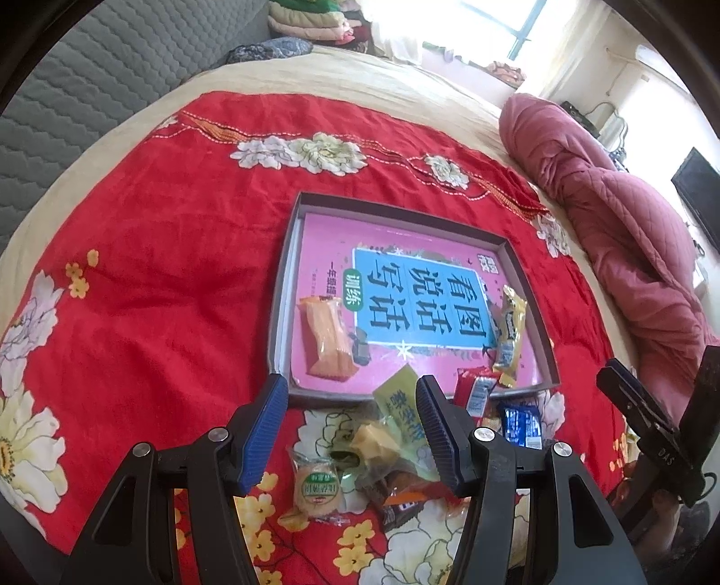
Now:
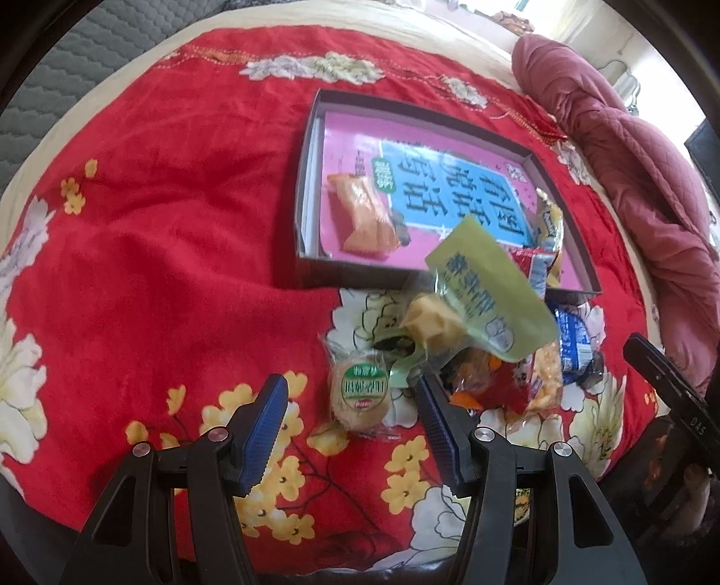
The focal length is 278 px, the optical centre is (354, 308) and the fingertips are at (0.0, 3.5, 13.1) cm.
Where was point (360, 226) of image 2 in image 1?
[323, 356]
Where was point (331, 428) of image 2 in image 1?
[295, 514]
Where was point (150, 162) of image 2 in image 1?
[146, 263]
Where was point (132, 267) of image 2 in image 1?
[136, 373]
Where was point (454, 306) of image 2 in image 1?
[393, 432]
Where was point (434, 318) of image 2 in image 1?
[373, 445]
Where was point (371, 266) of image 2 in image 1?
[328, 398]
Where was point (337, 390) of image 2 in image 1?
[299, 490]
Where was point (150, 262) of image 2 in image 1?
[152, 374]
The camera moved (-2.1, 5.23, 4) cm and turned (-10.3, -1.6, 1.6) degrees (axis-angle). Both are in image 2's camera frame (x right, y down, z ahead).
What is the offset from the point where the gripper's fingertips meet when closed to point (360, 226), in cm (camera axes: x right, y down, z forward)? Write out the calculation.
Match in image 1: (323, 356)
Lens distortion: small
Without the rotation = (323, 356) rotated by (10.3, 1.6, -1.6) degrees = (332, 306)
Shift in y = 306 - 226 = 80 px
Pixels from centre = 306 - 308 = -2 px
Depth = (focal length * move down - pixels from centre * move ahead) / shift = (278 * 5.23 - (-2) * 4) / 80 = (1453.94 - (-8)) / 80 = 1461.94 / 80 = 18.3 cm
Right of the camera = (x - centre x) * depth / focal length = (360 - 354) * 18.3 / 278 = 0.4 cm
Down from the camera = (y - centre y) * depth / focal length = (226 - 308) * 18.3 / 278 = -5.4 cm
Offset = (right, down, depth) - fingertips = (0.4, -5.4, 18.3) - (0.0, 3.5, 13.1) = (0.4, -8.9, 5.2) cm
If I closed now, would that point be between the fingertips? no
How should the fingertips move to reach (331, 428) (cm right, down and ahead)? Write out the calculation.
Match in image 1: (295, 514)
Lens distortion: too large to triangulate
Estimated depth ~ 14.1 cm
Right of the camera ~ -1.2 cm
Down from the camera ~ 6.5 cm
Offset = (right, down, depth) - fingertips = (-1.2, 6.5, 14.1) - (0.0, 3.5, 13.1) = (-1.2, 3.0, 1.0) cm
If I closed now, would that point be between the fingertips? no
